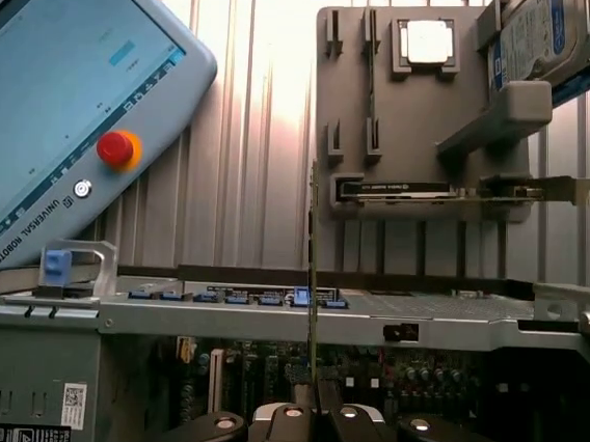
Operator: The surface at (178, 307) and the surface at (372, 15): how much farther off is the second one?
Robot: It's 152 mm farther away.
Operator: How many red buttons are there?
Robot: There is one red button.
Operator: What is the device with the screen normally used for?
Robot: Controlling and programming a robot arm
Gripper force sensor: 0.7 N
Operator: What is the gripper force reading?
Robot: 0.7 N
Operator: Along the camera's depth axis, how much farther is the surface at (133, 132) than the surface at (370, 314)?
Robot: Estimated 133 mm.
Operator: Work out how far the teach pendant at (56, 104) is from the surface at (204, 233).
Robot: It comes to 186 mm.
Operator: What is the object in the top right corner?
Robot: It is a computer hard drive.
